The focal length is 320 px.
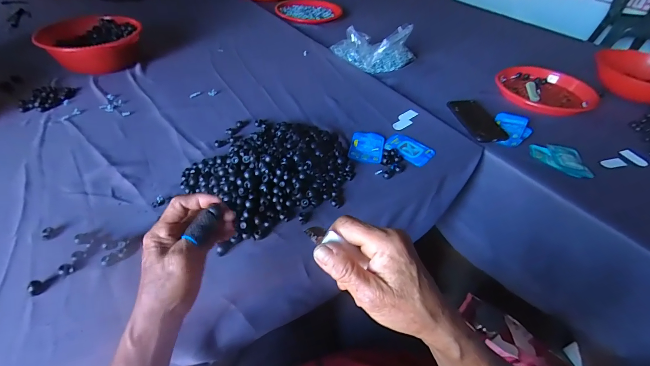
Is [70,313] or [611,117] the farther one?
[611,117]

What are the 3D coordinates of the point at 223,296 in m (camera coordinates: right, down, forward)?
(-0.145, 0.163, 0.458)

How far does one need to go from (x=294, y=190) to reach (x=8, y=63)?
35.65 inches

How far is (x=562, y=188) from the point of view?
2.059 ft

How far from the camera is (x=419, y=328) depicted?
0.233 m

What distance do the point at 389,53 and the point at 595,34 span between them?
6.777ft

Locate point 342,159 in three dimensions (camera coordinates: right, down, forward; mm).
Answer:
(31, -43, 586)

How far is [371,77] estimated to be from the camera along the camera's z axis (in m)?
0.868

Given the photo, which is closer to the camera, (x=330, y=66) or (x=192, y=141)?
(x=192, y=141)

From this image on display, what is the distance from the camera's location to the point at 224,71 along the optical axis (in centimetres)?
86.2

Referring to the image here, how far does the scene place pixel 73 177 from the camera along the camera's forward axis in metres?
0.558

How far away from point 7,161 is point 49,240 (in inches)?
9.66

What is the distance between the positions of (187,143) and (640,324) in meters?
0.922

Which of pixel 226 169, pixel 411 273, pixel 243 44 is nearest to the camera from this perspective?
pixel 411 273

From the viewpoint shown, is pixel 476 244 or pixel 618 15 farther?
pixel 618 15

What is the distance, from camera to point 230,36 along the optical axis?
1026 mm

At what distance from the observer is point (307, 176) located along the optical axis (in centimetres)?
53.7

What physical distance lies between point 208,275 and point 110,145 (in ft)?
1.241

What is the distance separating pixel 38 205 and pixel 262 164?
364 mm

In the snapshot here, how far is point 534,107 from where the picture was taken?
31.16 inches

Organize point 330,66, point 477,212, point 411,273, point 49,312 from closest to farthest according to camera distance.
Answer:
point 411,273 → point 49,312 → point 477,212 → point 330,66

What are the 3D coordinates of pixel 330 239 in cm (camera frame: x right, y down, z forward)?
(0.4, 4.5, 25.4)

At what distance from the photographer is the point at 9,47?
87.0cm
